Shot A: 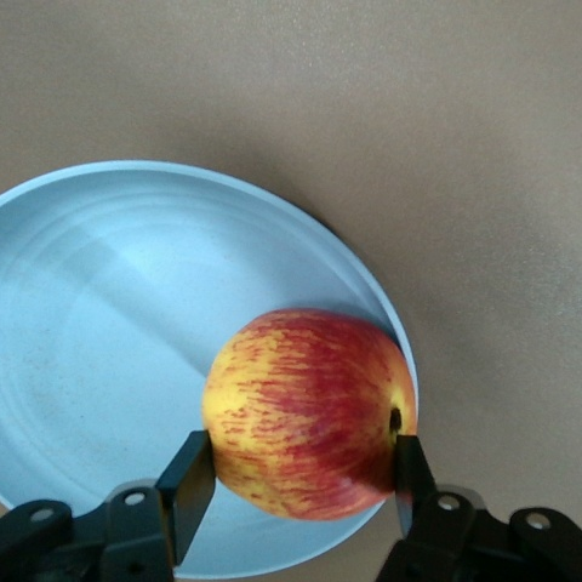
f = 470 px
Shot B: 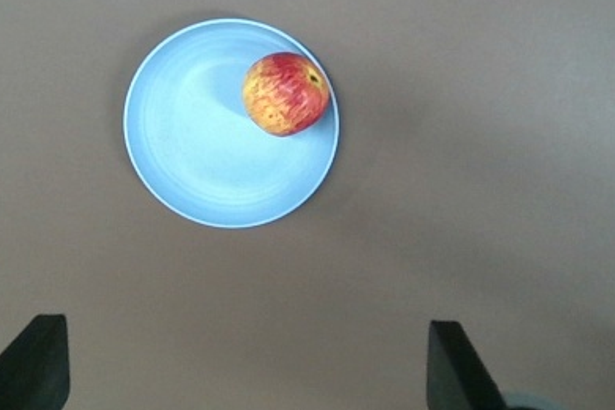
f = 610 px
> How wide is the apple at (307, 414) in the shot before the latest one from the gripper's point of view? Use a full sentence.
A grasp on the apple at (307, 414) in the shot before the latest one requires a jaw opening of about 71 mm.
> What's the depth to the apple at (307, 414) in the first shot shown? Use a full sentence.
The picture puts the apple at (307, 414) in the first shot shown at a depth of 133 mm.
